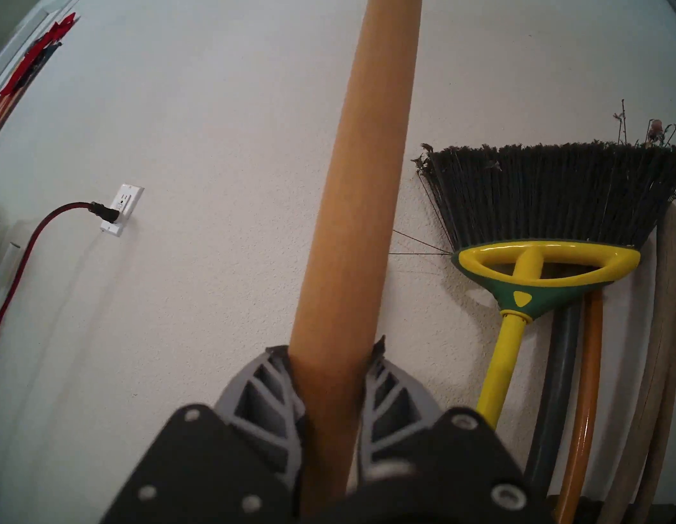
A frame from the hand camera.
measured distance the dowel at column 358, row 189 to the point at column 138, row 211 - 628 mm.
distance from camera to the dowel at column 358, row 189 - 110 mm.
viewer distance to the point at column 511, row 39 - 537 mm.
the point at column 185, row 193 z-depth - 572 mm.
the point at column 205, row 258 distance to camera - 518 mm.
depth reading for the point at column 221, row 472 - 56 mm.
